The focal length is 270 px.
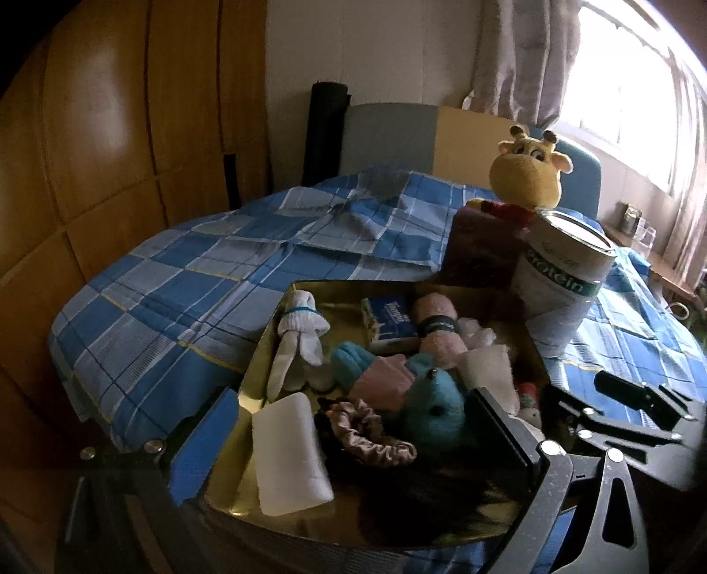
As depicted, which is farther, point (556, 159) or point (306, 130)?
point (306, 130)

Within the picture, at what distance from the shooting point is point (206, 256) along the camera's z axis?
1.665 ft

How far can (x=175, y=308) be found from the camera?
371 mm

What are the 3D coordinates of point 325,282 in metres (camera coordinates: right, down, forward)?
(-0.032, -0.032, 0.335)

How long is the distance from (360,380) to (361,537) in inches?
5.54

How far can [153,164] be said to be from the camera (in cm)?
63.4

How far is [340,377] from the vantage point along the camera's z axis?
0.256 meters

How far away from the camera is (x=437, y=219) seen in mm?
615

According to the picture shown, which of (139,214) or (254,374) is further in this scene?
(139,214)

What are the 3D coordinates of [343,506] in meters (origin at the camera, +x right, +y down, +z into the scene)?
(-0.006, 0.157, 0.173)

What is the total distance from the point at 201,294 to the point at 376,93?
117.1 cm

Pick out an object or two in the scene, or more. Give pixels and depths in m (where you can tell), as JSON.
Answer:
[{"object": "white folded cloth", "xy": [287, 450], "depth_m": 0.181}, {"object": "tissue pack", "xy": [389, 318], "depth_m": 0.297}, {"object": "pink rolled towel", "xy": [435, 326], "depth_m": 0.271}, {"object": "satin scrunchie", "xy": [376, 436]}, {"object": "teal plush", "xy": [433, 397], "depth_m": 0.186}, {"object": "gold tray", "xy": [264, 335], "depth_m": 0.260}]

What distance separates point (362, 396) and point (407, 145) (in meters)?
0.970

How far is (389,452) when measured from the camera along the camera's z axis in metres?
0.163

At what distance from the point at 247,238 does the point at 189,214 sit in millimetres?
550

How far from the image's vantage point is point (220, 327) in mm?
339

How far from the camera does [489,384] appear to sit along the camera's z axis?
0.191m

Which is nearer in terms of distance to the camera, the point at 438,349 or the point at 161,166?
the point at 438,349
